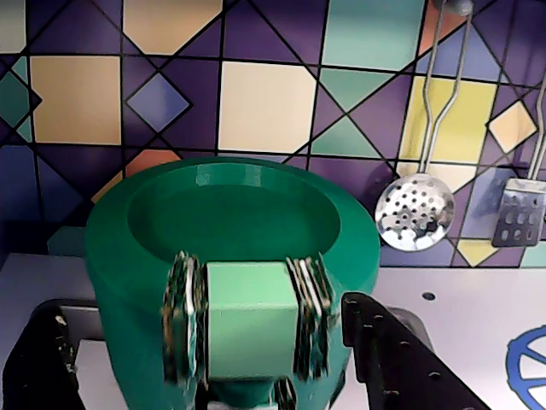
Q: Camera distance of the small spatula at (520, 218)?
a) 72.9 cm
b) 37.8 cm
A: b)
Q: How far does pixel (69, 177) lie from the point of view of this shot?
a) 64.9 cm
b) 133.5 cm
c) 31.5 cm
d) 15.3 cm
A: c)
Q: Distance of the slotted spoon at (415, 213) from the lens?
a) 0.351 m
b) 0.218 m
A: a)
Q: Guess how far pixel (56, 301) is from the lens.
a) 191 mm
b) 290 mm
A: b)
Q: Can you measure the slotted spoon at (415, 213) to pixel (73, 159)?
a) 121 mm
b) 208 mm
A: b)
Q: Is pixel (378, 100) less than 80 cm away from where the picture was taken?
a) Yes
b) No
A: a)
